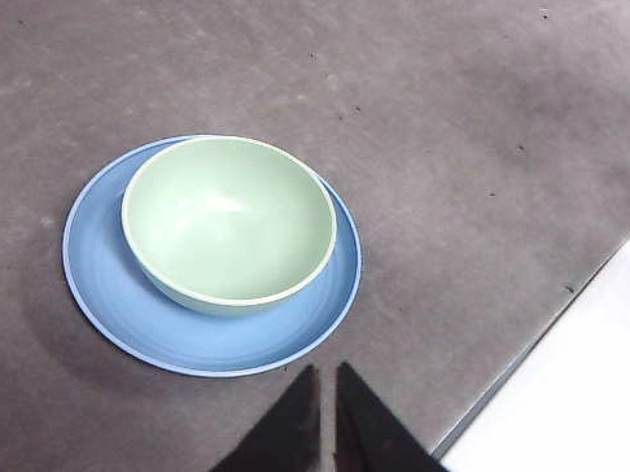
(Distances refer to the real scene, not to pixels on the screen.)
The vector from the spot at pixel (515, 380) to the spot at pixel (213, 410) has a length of 8.5 in.
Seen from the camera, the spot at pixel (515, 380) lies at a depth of 16.7 in.
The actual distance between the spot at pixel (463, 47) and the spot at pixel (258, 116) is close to 10.8 in.
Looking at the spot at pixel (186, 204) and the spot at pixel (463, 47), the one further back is the spot at pixel (463, 47).
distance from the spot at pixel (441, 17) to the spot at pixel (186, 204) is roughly 16.6 in
